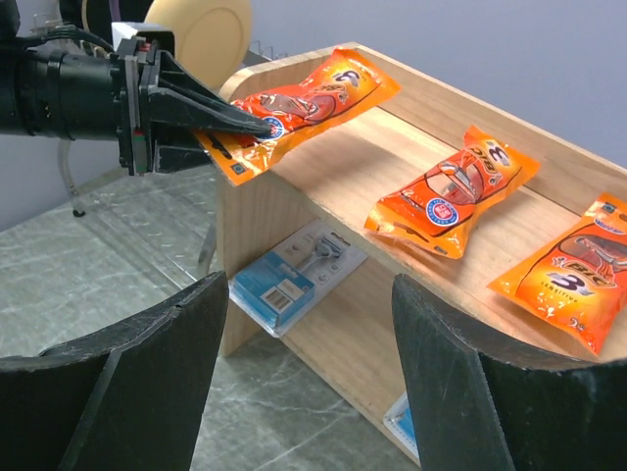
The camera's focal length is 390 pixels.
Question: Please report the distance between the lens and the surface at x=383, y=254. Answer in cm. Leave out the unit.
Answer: 28.8

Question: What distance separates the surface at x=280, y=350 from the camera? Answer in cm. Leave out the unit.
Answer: 67.7

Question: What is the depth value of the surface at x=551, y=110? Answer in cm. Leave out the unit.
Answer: 49.8

